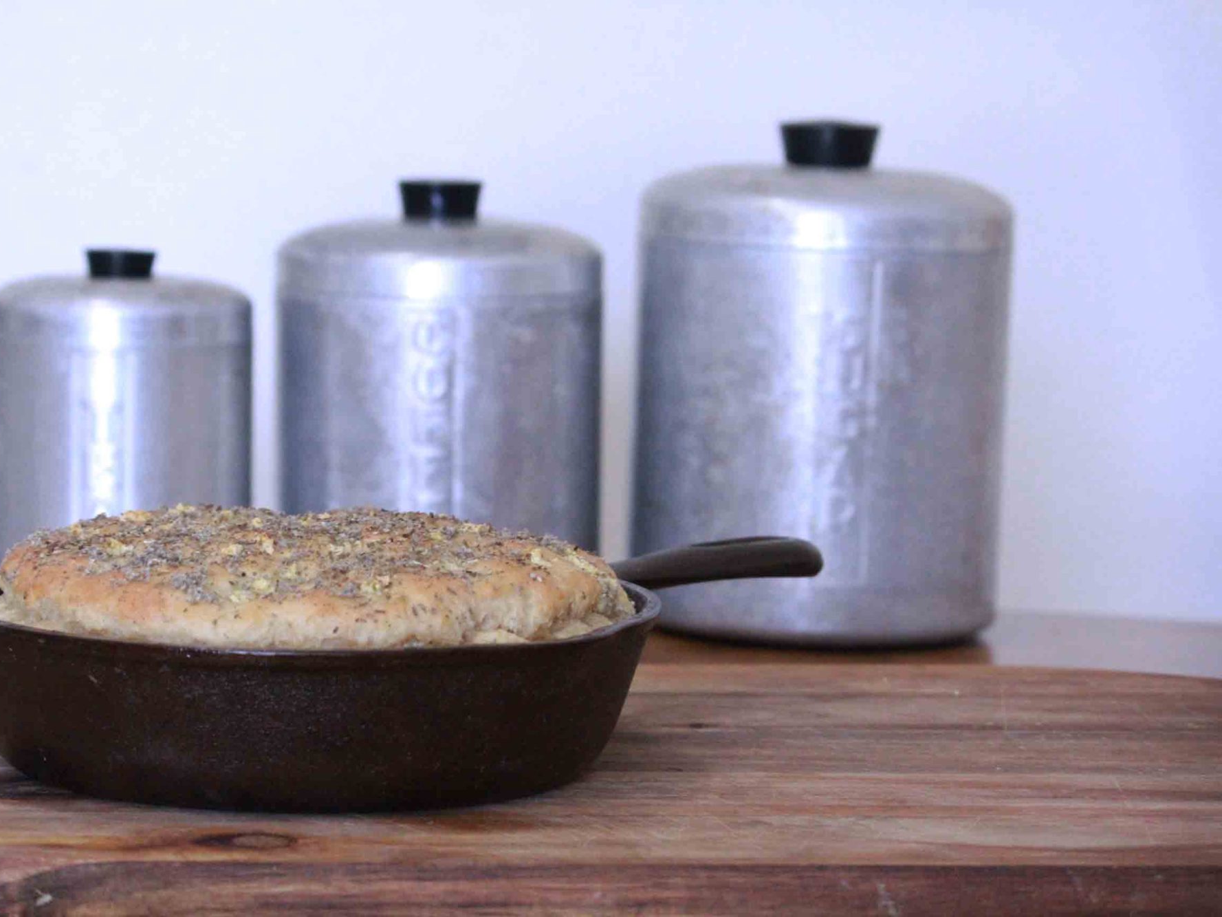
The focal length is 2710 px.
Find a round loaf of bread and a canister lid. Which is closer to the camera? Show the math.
Round loaf of bread: pixel (303, 583), depth: about 79.7 cm
Canister lid: pixel (826, 201), depth: about 113.7 cm
Compare the depths: 79.7 < 113.7
Answer: round loaf of bread
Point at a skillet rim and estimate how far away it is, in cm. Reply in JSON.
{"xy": [262, 658], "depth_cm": 75.3}
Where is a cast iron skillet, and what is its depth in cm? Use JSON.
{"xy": [322, 704], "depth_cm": 76.5}
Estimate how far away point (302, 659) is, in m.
0.75
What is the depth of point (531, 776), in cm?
81.1
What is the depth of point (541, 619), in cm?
81.5
